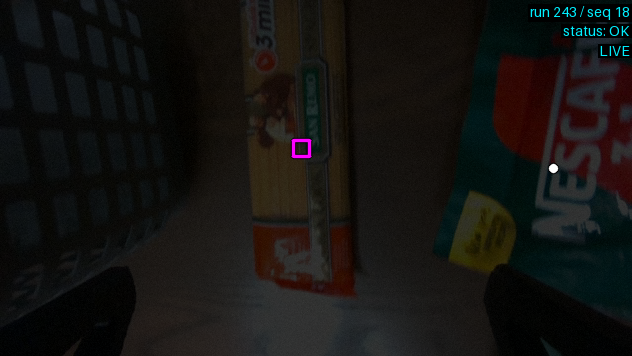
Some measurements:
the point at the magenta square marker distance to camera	10.1 inches.
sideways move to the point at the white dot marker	Right by 5.7 inches.
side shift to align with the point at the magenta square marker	Left by 0.4 inches.
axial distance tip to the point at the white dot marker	4.2 inches.
